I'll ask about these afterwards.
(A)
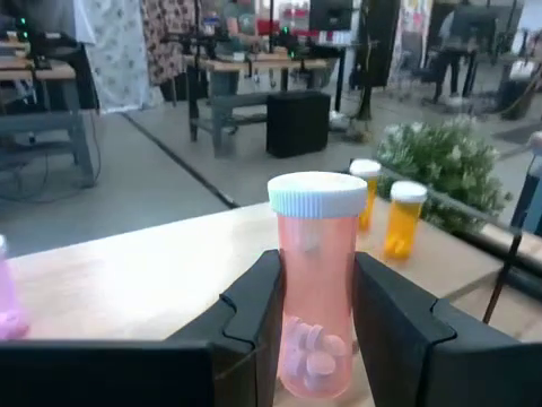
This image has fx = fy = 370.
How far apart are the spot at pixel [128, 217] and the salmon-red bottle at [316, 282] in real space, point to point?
approx. 2.44 m
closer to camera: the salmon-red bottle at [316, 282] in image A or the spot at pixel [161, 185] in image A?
the salmon-red bottle at [316, 282] in image A
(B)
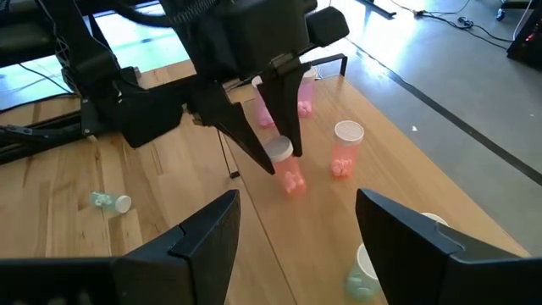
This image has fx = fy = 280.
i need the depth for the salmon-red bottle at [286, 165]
approx. 0.25 m
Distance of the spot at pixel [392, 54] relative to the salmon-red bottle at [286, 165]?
approx. 2.32 m
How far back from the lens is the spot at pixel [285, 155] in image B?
approx. 0.24 m
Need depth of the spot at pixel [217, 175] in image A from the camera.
approx. 3.07 m
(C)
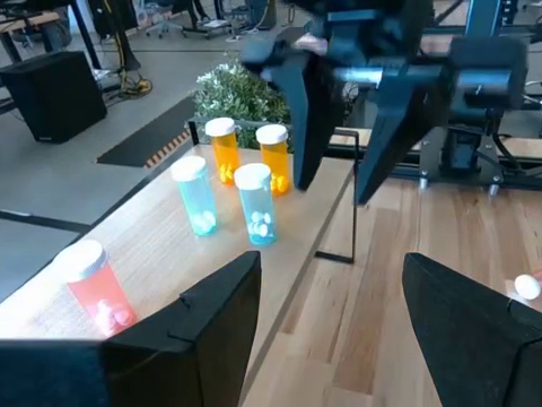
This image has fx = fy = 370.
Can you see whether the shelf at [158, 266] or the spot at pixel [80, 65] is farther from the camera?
the spot at pixel [80, 65]
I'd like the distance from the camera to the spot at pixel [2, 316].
approx. 0.27 m
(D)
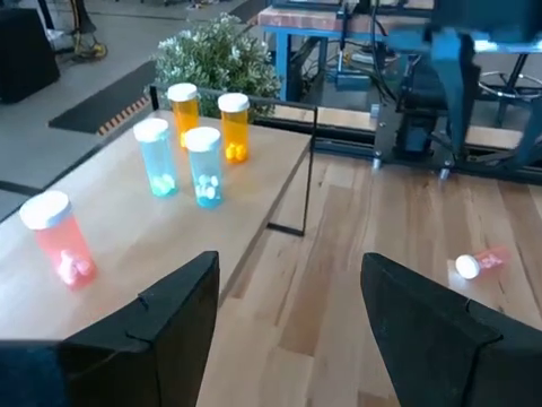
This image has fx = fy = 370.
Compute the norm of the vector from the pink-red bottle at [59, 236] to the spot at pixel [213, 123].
approx. 0.24 m
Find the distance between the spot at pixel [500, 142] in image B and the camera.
approx. 1.57 m
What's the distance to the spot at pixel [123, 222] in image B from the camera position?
approx. 0.43 m
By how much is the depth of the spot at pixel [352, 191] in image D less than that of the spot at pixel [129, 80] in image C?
3.38 m
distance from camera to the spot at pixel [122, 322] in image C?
approx. 0.24 m
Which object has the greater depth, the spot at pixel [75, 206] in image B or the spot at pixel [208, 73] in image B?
the spot at pixel [75, 206] in image B
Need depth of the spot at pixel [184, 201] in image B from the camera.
approx. 0.45 m
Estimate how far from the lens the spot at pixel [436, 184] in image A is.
approx. 0.45 m
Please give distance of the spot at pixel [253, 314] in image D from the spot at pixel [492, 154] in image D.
approx. 0.47 m
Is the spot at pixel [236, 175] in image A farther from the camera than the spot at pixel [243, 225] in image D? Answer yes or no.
yes
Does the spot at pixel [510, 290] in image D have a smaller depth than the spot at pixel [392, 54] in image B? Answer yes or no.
yes
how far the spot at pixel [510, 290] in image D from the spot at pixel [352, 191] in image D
approx. 0.24 m
